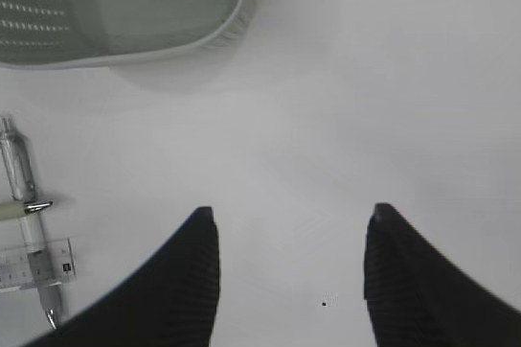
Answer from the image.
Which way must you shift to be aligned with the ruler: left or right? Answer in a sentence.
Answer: To reach the ruler, the hand has to go left.
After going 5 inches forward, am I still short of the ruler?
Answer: Yes
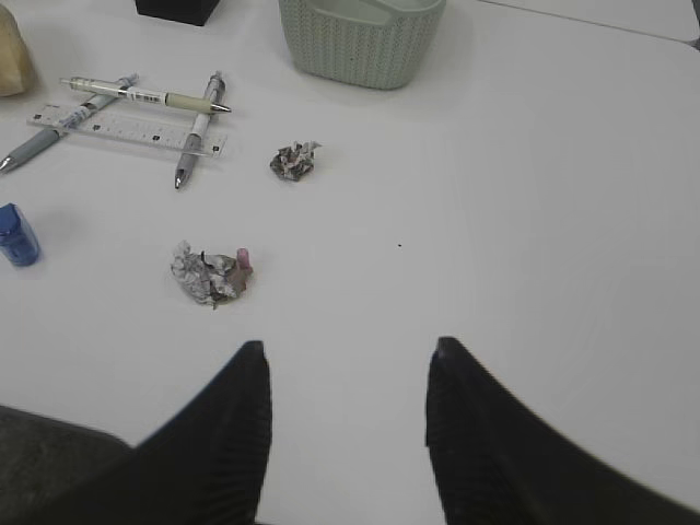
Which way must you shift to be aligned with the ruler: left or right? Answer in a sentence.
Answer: To reach the ruler, the hand has to go left.
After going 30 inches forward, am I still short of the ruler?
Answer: No
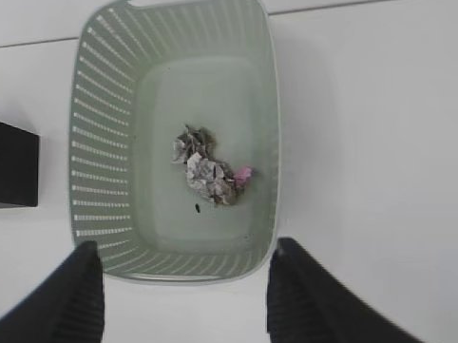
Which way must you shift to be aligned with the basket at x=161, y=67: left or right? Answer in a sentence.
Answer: To reach the basket, the hand has to go left.
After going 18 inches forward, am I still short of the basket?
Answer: No
